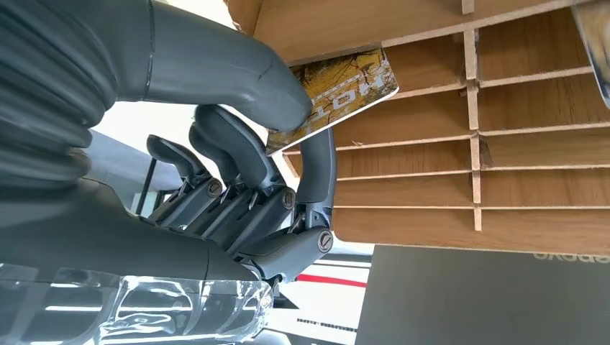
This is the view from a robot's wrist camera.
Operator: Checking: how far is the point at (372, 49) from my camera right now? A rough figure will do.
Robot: 12 cm
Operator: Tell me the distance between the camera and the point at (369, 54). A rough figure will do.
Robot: 12 cm
